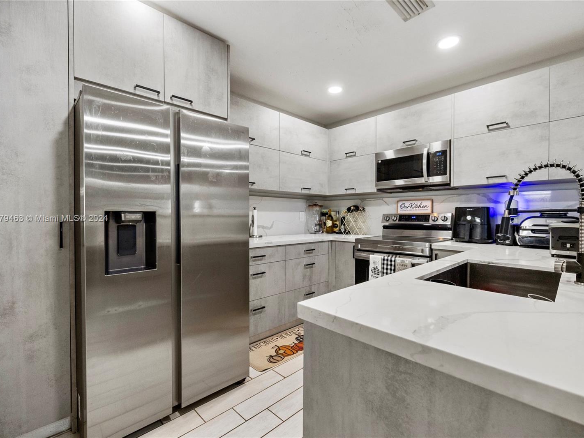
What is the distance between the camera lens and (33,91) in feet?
4.81

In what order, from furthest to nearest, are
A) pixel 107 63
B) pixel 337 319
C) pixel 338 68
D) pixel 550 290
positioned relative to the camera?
pixel 338 68 → pixel 107 63 → pixel 550 290 → pixel 337 319

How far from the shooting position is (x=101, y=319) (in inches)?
55.9

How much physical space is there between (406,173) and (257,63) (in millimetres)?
1752

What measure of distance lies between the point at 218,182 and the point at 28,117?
95 cm

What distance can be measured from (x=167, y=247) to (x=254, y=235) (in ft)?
4.72

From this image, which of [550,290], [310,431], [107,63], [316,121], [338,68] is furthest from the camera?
[316,121]

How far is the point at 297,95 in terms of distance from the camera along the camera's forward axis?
311 centimetres

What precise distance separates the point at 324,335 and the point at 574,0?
2502 millimetres

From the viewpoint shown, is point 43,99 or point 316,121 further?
point 316,121

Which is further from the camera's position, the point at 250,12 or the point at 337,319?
the point at 250,12

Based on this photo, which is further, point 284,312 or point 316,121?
point 316,121

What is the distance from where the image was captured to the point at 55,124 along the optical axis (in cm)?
152

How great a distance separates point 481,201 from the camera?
8.68 feet

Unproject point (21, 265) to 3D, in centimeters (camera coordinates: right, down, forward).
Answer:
(-132, 23, 145)

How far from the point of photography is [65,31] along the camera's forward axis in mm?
1526

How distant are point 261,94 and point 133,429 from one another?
3.00m

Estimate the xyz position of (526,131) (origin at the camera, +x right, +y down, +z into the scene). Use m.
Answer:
(1.87, -0.69, 2.14)

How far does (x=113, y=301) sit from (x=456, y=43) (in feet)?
9.41

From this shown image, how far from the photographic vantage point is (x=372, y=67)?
248 cm

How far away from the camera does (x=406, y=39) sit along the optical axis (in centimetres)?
207

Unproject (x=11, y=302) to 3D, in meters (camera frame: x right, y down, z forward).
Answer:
(-1.34, 0.40, 1.42)

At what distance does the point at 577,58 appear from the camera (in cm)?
194
